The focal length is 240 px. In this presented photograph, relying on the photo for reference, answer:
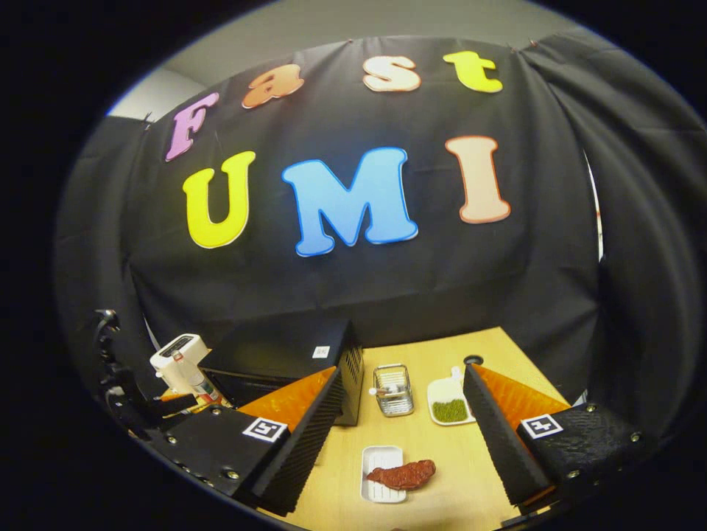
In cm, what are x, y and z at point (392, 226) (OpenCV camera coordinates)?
(10.2, -11.8, 62.2)

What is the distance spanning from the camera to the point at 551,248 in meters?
0.53

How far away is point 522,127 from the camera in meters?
0.48

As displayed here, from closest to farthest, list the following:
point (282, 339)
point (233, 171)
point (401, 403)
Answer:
point (401, 403) < point (282, 339) < point (233, 171)

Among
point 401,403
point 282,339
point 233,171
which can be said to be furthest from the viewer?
point 233,171

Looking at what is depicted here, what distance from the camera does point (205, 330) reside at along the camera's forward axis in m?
0.72

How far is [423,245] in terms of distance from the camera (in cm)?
61.9

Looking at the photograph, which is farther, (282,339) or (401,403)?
(282,339)

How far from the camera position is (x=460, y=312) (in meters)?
0.64

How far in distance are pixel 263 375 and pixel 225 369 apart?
0.10m

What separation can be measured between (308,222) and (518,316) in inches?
28.16

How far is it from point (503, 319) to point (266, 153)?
3.069 ft

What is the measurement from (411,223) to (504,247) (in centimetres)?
29.0

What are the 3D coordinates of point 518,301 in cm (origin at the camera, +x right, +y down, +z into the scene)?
(50.3, 12.6, 58.9)

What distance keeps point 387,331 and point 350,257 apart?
27.0cm

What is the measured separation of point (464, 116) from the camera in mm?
523

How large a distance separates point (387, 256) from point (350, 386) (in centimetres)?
39.0

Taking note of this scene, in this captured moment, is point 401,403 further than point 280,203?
No

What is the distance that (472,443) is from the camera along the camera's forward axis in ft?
0.86

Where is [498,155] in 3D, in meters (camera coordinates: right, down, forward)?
(0.407, -0.381, 0.530)

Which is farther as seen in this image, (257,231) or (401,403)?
(257,231)

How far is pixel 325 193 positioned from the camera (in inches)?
24.28

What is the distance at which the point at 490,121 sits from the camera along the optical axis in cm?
50.8
